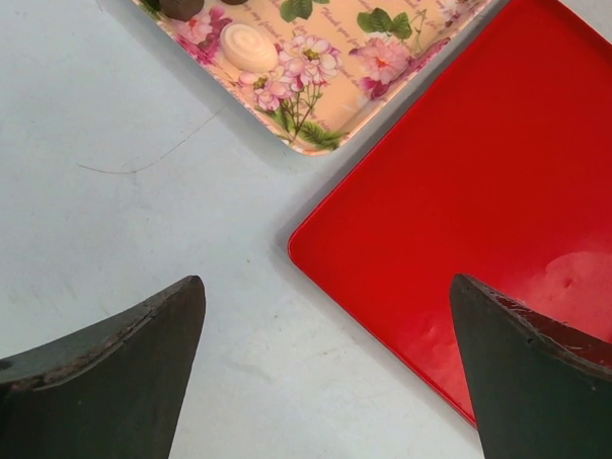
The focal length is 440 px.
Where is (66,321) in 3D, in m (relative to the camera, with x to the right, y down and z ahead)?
(-0.142, 0.055, 0.266)

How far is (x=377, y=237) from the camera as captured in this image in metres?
0.268

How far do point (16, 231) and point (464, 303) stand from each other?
0.268 m

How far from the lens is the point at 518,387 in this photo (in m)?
0.092

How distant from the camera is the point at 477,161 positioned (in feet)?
0.898

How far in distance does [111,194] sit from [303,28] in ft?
0.531

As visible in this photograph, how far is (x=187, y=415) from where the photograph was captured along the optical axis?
0.257m

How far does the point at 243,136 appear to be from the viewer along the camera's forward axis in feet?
0.920

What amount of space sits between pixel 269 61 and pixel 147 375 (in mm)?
224

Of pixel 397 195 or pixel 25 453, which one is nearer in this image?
pixel 25 453

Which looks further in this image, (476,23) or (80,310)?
(476,23)

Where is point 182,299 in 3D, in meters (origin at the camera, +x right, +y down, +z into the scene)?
(-0.035, 0.020, 0.128)

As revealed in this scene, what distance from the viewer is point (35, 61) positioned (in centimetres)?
29.0

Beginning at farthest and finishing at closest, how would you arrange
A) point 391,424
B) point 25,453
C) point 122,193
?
point 122,193 > point 391,424 > point 25,453

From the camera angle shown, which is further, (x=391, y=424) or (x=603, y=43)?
(x=603, y=43)

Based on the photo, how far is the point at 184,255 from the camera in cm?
27.0

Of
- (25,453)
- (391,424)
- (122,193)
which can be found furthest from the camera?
(122,193)

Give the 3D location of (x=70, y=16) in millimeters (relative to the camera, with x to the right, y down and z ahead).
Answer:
(-154, -140, 294)

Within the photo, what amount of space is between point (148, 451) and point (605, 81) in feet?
1.098

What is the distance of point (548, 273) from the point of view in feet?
0.864

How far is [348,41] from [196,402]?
245mm

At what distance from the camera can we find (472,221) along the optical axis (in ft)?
0.881

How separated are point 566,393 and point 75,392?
0.278ft
